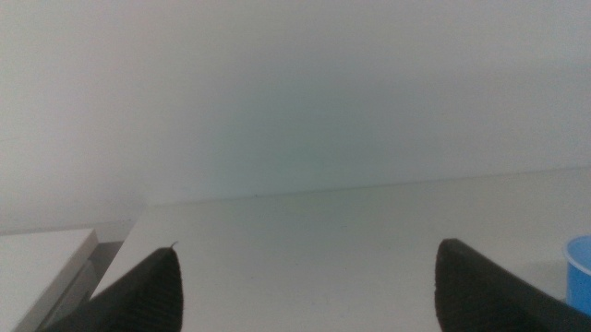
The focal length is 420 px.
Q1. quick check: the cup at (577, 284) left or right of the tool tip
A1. right

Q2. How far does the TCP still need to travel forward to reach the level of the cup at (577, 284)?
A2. approximately 7.1 inches

